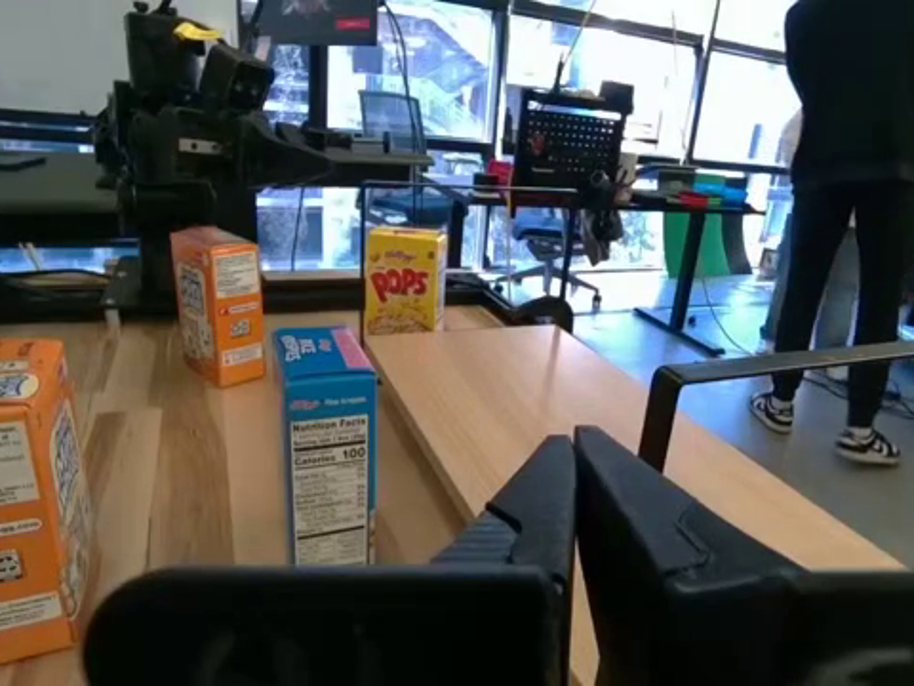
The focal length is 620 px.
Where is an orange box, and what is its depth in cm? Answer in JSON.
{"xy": [216, 263], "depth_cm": 49.2}
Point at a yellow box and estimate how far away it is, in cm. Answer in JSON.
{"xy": [406, 250], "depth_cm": 56.2}
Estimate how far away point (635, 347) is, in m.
3.168
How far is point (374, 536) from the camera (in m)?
0.368
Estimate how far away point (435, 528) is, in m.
0.384
